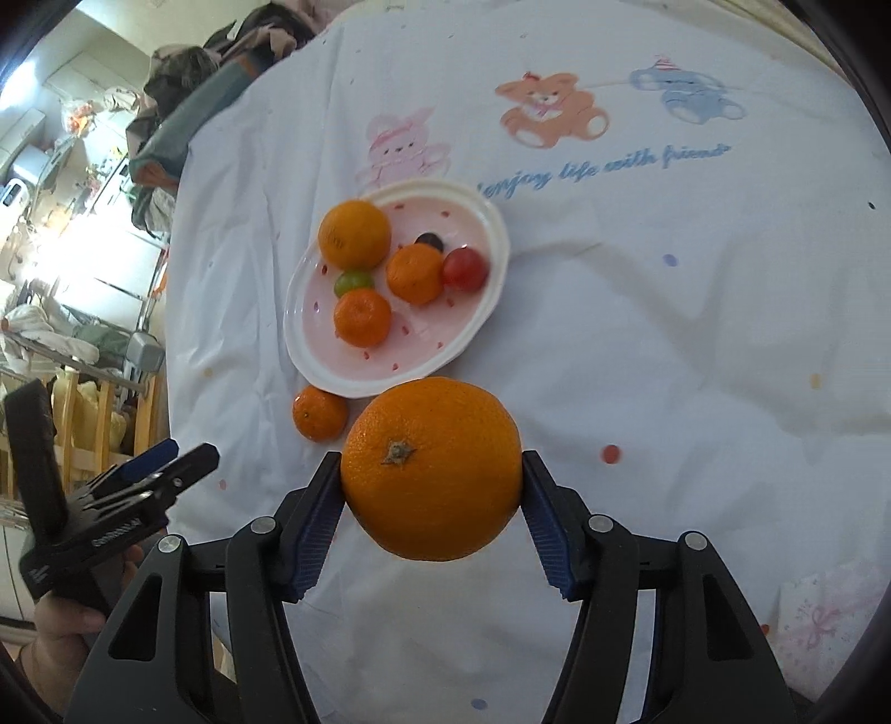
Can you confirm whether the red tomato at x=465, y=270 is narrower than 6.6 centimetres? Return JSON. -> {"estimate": true}
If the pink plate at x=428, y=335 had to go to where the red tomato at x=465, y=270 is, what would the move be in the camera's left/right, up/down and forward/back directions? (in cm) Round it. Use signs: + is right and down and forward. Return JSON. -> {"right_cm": 2, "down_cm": -4, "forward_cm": -3}
